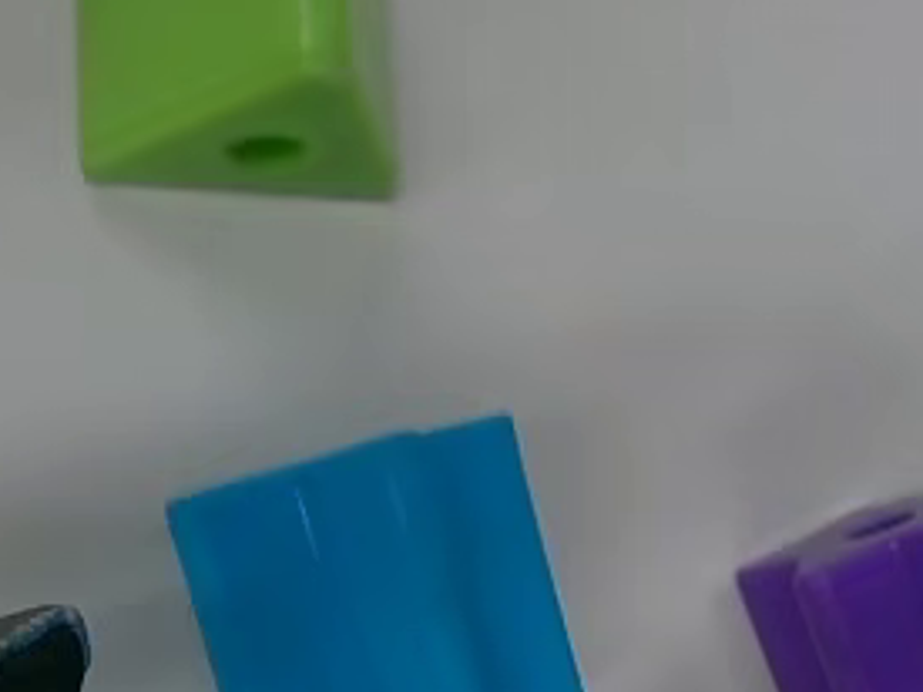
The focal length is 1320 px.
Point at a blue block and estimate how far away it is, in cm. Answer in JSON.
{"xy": [374, 586], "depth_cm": 11.2}
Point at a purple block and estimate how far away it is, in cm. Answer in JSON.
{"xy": [864, 602], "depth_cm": 13.4}
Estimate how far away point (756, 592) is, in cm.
14.9
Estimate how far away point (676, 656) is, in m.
0.149
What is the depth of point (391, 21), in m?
0.142
